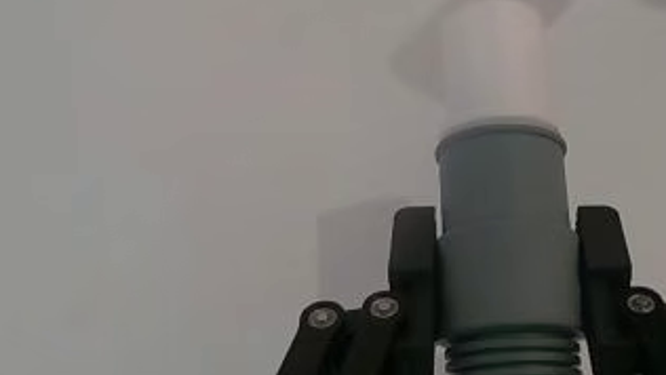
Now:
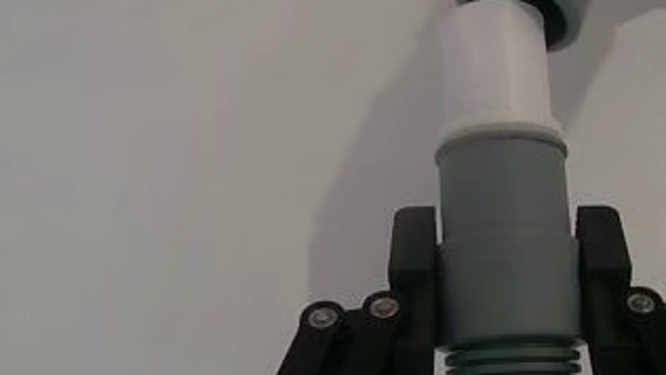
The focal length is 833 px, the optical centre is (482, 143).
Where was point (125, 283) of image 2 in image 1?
[335, 189]
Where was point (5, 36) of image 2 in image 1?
out of view
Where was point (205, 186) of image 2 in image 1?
[416, 112]
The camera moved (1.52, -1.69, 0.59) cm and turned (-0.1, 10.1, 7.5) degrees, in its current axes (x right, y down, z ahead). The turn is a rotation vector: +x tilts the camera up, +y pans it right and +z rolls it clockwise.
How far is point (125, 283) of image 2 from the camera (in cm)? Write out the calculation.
Match in image 1: (335, 189)
Lens distortion: small
Without the rotation = (335, 189) rotated by (0.1, -10.1, -7.5) degrees = (185, 219)
Disparity in y = 219 - 283 = -64 px
Pixels from centre = 219 - 143 = 76 px
Depth = (focal length × move down - pixels from centre × move ahead) / disparity = (833 × (-1.69) - 76 × 0.59) / (-64) = (-1407.77 - 44.84) / (-64) = -1452.61 / (-64) = 22.7 cm
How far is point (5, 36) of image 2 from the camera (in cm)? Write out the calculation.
Match in image 1: out of view, so can't triangulate
Estimated depth ≈ 25.7 cm
